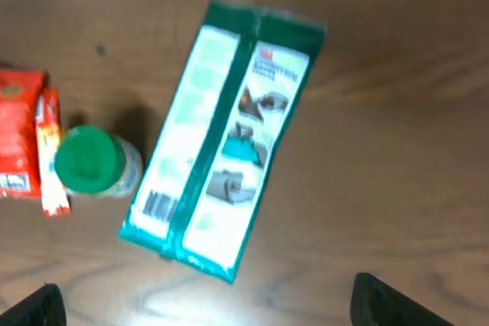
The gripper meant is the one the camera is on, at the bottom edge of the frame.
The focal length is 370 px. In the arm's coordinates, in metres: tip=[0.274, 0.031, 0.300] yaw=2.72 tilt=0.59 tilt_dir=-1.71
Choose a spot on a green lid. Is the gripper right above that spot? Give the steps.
Green lid: pixel (91, 153)
Spot straight below the gripper: (252, 246)
Error right in the picture ≈ -0.148 m
Error up in the picture ≈ 0.089 m
Picture right, in the arm's axes = (cos(yaw), sin(yaw)) = (cos(2.72), sin(2.72)) = (-0.912, 0.409)
Picture up, in the arm's axes = (-sin(yaw), cos(yaw)) = (-0.409, -0.912)
Move = error right · picture right + error up · picture up = -0.148 · (-0.912, 0.409) + 0.089 · (-0.409, -0.912) = (0.099, -0.142) m
Target = tip + move = (0.274, 0.031) + (0.099, -0.142) = (0.373, -0.111) m
Distance to move = √(0.099² + (-0.142)²) = 0.173 m
Lined up (within 0.02 m)? 0.173 ≥ 0.02, so no
